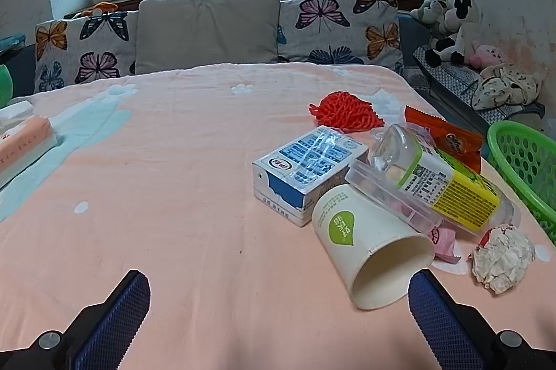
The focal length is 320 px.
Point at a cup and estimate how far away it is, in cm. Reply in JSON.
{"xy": [354, 227], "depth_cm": 21.1}
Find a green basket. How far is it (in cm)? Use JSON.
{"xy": [551, 170], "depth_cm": 42.9}
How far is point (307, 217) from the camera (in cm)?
28.7
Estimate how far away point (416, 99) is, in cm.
53.5
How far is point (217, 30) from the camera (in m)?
1.138
